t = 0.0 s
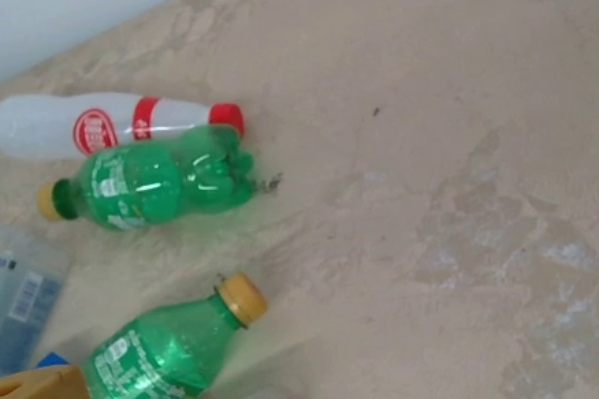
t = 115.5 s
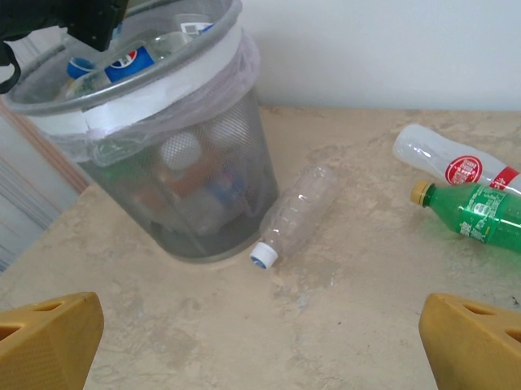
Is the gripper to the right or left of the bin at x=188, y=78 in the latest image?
Right.
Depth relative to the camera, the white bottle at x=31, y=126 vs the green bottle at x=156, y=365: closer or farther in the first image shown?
Farther.
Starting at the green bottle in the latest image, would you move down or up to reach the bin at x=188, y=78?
Up.
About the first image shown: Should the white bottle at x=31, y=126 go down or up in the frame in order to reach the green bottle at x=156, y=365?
Down.
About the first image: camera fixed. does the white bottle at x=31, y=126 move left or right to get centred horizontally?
Right.
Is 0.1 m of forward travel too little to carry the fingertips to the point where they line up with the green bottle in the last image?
Yes.
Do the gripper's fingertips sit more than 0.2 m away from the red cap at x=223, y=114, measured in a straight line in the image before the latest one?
Yes.
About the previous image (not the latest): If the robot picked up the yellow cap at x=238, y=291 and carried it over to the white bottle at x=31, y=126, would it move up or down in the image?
Up.
